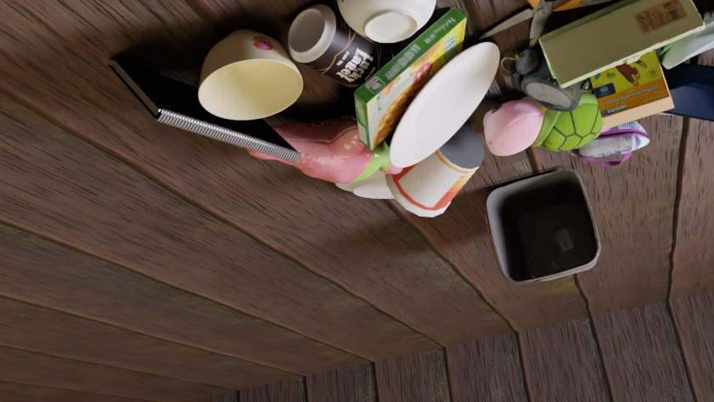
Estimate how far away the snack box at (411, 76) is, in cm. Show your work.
Opposite edges: (462, 13), (358, 135)
Physical span ≈ 19.8 cm
Apparent span = √((462 - 358)² + (135 - 13)²) = 160 px
Focal length ≈ 770 px
Depth = focal length · physical span / apparent span = 770 · 19.8 / 160 = 95.3 cm
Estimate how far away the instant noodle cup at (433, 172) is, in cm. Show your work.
Opposite edges: (396, 202), (483, 145)
Physical span ≈ 16.4 cm
Apparent span = √((483 - 396)² + (202 - 145)²) = 104 px
Depth = focal length · physical span / apparent span = 770 · 16.4 / 104 = 121.4 cm
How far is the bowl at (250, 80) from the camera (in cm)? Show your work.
Opposite edges: (199, 78), (302, 78)
Physical span ≈ 12.1 cm
Apparent span = 302 - 199 = 103 px
Depth = focal length · physical span / apparent span = 770 · 12.1 / 103 = 90.5 cm
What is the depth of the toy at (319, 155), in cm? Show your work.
Opposite edges: (255, 157), (386, 146)
Physical span ≈ 18.9 cm
Apparent span = √((386 - 255)² + (157 - 146)²) = 131 px
Depth = focal length · physical span / apparent span = 770 · 18.9 / 131 = 111.1 cm
